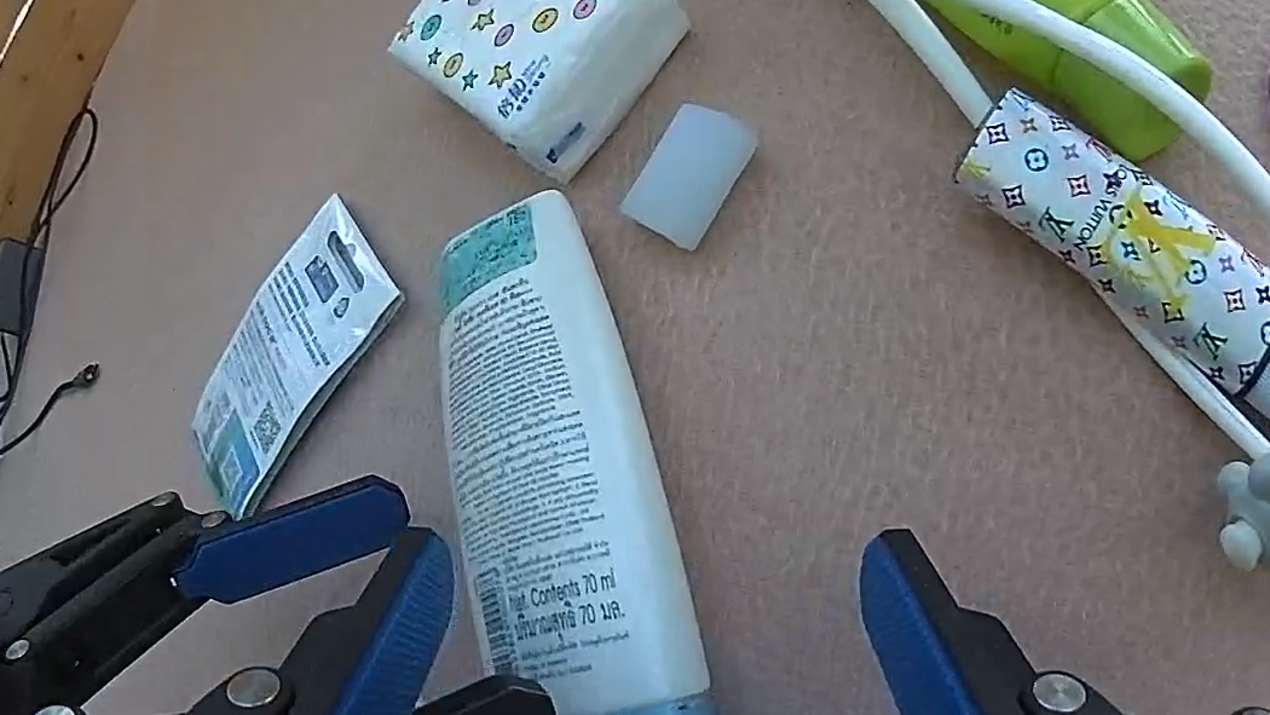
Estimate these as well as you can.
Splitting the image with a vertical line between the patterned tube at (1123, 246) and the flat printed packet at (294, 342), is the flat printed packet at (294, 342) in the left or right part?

Left

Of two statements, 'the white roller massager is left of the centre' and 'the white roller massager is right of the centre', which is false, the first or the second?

The first

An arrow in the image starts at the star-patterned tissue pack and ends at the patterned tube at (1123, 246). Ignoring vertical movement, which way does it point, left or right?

Right

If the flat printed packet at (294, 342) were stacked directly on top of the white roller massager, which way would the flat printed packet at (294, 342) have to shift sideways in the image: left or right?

Right

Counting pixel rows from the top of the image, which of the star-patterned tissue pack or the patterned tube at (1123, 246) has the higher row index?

The patterned tube

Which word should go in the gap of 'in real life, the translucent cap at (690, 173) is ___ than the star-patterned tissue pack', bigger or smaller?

Smaller

